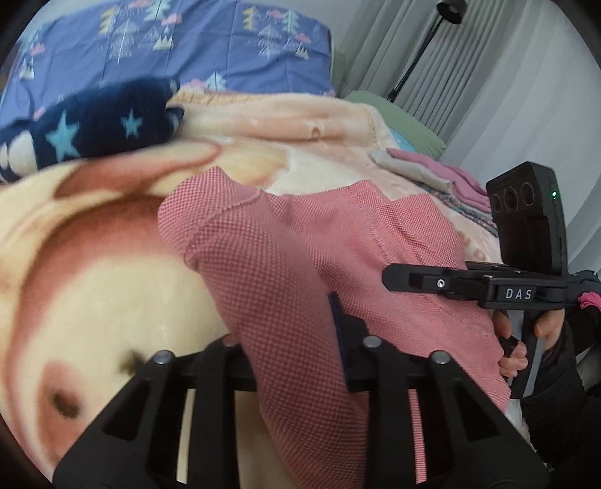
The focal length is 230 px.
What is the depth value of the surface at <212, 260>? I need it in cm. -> Around 7.3 centimeters.
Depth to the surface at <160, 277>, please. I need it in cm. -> Around 11.3 centimeters.
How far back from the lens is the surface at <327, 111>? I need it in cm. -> Around 50.5 centimeters.
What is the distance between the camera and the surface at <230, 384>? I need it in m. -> Around 0.059 meters.
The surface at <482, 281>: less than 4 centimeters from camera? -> Nope.
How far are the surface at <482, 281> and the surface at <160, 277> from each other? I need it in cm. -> Around 18.5 centimeters.
